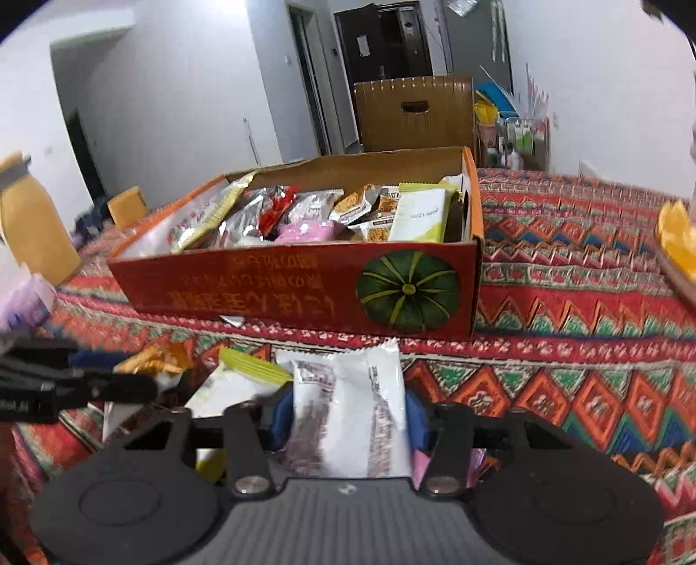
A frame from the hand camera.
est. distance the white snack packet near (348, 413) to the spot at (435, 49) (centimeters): 465
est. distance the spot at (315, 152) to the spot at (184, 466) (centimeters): 352
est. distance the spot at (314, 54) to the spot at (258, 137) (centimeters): 164
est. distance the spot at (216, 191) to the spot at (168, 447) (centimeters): 40
